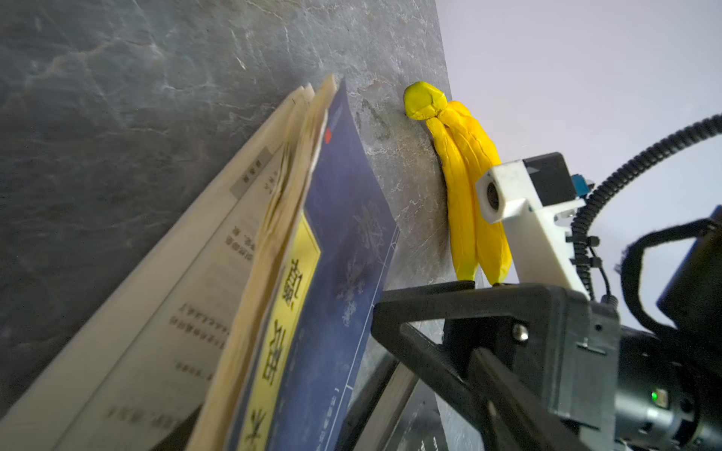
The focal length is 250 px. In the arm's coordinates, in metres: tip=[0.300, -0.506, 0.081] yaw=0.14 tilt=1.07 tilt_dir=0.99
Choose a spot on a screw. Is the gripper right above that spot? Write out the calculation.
Screw: pixel (520, 332)
Where the gripper would land: (273, 348)
Error right in the image ~ 0.044 m
Error up in the image ~ 0.010 m
Image right, in the arm's axes = (cos(yaw), sin(yaw)) = (cos(0.14), sin(0.14)) = (0.990, 0.140)
Image up, in the arm's axes = (-sin(yaw), cos(yaw)) = (-0.140, 0.990)
Move = error right * image right + error up * image up = 0.044 * (0.990, 0.140) + 0.010 * (-0.140, 0.990) = (0.042, 0.016) m
Goal = tip + move = (0.300, -0.506) + (0.042, 0.016) = (0.342, -0.490) m
Length of the move = sqrt(0.042**2 + 0.016**2) = 0.045 m
Lined up (within 0.02 m)? 0.045 >= 0.02, so no
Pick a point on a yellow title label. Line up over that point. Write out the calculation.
Yellow title label: pixel (272, 373)
Where the gripper would land: (273, 348)
Error right in the image ~ -0.035 m
Error up in the image ~ 0.004 m
Image right, in the arm's axes = (cos(yaw), sin(yaw)) = (cos(0.14), sin(0.14)) = (0.990, 0.140)
Image up, in the arm's axes = (-sin(yaw), cos(yaw)) = (-0.140, 0.990)
Move = error right * image right + error up * image up = -0.035 * (0.990, 0.140) + 0.004 * (-0.140, 0.990) = (-0.035, -0.001) m
Goal = tip + move = (0.300, -0.506) + (-0.035, -0.001) = (0.265, -0.507) m
Length of the move = sqrt((-0.035)**2 + (-0.001)**2) = 0.035 m
Already lined up (within 0.02 m)? 0.035 >= 0.02, so no
